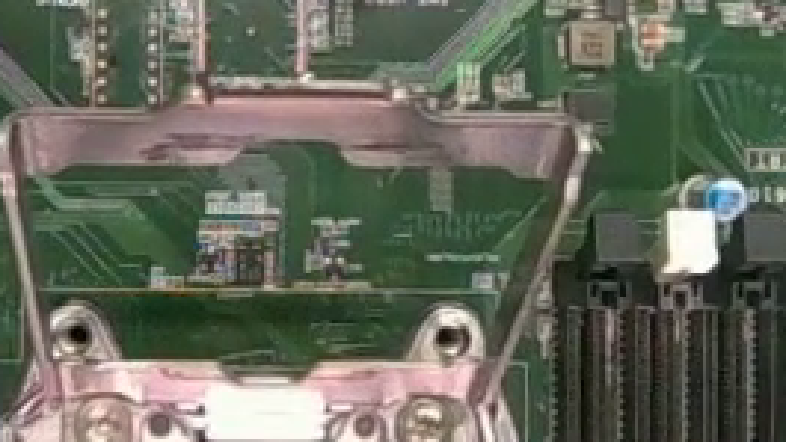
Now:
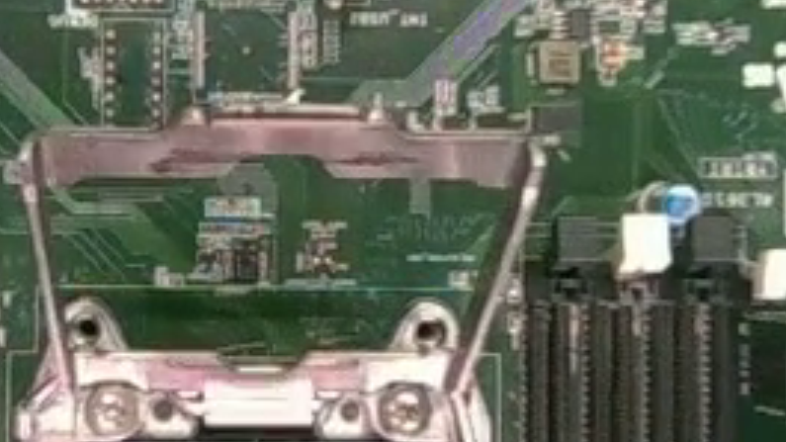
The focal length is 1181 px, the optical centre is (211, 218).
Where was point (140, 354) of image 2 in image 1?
[135, 363]
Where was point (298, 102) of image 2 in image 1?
[309, 81]
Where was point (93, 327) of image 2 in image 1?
[83, 334]
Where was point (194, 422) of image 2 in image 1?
[194, 438]
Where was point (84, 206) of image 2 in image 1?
[72, 201]
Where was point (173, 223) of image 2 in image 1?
[171, 220]
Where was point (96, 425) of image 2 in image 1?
[86, 441]
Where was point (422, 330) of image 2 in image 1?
[443, 337]
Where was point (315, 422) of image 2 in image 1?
[327, 438]
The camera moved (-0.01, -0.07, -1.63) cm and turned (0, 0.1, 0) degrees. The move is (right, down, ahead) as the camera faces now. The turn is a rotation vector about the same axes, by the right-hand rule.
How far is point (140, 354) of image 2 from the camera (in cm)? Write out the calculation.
In image 1: (135, 363)
Lens distortion: small
Without the rotation = (135, 363) rotated by (0, -0.1, 0) degrees = (133, 363)
Disparity in y = 363 − 354 = 9 px, too small to triangulate
Depth by eye ≈ 18.9 cm
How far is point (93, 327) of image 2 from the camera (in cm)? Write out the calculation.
In image 1: (83, 334)
Lens distortion: small
Without the rotation = (83, 334) rotated by (0, -0.1, 0) degrees = (81, 334)
Disparity in x = 81 − 93 = -12 px
Pixels from centre = 81 − 211 = -130 px
Depth = (focal length × move right − pixels from centre × move ahead) ÷ disparity = (1181 × (-0.01) − (-130) × (-1.63)) ÷ (-12) = (-11.81 − 211.9) ÷ (-12) = -223.71 ÷ (-12) = 18.6 cm
